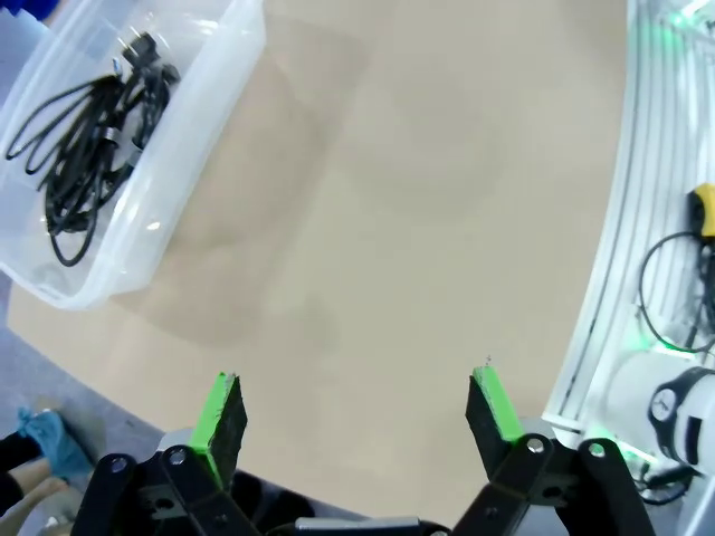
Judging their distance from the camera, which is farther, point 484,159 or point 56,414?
point 56,414

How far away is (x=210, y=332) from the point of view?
35.1 centimetres

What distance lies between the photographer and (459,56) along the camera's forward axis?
0.36 meters

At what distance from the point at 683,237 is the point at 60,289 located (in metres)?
0.83

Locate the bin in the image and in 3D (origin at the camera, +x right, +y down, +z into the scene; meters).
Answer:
(191, 156), at (-0.142, -0.102, 0.318)

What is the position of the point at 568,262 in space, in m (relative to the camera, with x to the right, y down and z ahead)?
(0.199, -0.012, 0.347)

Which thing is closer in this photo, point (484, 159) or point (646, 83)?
point (484, 159)

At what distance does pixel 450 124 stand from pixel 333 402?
0.906 feet

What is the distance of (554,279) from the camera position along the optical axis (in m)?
0.35

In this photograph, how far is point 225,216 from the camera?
356 millimetres

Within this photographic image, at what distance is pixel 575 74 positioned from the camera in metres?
0.36

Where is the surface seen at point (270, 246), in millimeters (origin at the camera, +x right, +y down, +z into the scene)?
(-76, -26, 354)

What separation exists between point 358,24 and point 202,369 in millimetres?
375

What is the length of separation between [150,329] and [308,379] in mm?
161

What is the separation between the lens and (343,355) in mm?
347

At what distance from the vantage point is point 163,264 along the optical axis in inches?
13.99

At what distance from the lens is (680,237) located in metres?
0.49

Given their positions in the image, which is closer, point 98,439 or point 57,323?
point 57,323
